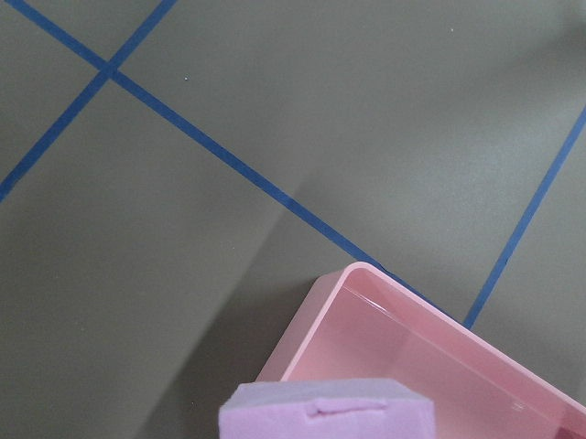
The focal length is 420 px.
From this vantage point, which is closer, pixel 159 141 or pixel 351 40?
pixel 159 141

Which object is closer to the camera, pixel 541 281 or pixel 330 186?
pixel 330 186

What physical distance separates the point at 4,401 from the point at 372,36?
457 millimetres

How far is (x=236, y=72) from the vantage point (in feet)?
1.290

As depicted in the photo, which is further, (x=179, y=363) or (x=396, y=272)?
(x=396, y=272)

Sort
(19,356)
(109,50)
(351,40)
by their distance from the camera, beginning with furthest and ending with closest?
(351,40)
(109,50)
(19,356)

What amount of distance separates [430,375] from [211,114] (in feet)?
1.031

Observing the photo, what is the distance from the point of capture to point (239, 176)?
1.264 ft

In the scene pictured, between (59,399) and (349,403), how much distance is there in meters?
0.328

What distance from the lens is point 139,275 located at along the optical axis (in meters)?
0.364

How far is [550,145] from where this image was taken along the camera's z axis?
17.36 inches

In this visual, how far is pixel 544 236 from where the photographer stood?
0.431 m

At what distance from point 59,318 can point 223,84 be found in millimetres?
247

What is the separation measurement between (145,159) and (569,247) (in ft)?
1.394

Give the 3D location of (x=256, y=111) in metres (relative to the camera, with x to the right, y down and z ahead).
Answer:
(-0.033, -0.102, 0.393)

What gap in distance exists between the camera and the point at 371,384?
119 mm

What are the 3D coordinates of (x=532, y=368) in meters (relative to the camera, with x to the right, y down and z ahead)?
(0.235, 0.144, 0.416)

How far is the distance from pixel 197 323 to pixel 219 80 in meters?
0.220

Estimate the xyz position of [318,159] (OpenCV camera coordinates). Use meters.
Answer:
(0.024, -0.058, 0.399)

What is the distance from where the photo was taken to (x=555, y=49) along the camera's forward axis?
0.452m

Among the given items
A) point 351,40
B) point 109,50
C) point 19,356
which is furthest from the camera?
point 351,40

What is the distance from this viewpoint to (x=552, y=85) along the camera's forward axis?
1.469 feet

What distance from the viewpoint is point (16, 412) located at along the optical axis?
1.110 feet
